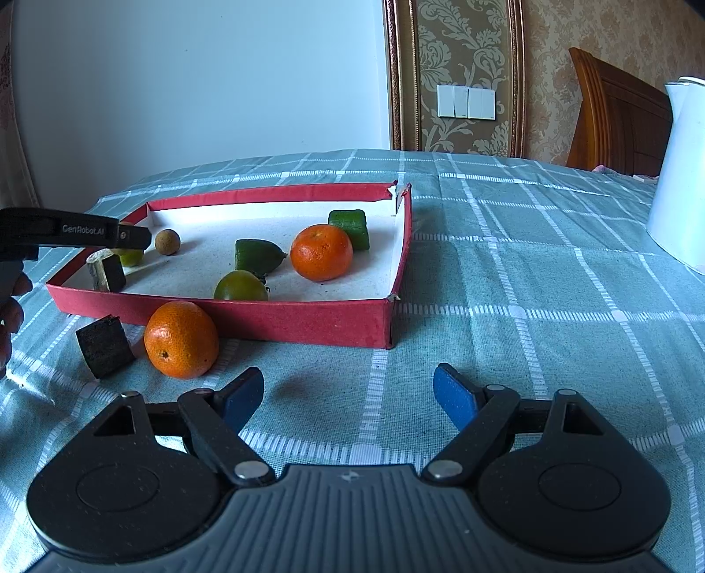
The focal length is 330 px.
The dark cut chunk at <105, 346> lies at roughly 16.0 cm from the camera.
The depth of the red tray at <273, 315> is 17.2 cm.
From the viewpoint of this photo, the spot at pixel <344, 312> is 16.6 cm away.
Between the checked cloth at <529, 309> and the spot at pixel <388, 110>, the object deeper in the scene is the spot at pixel <388, 110>.
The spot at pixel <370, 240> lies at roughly 28.4 cm from the camera.
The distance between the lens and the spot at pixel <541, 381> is 15.1 cm.
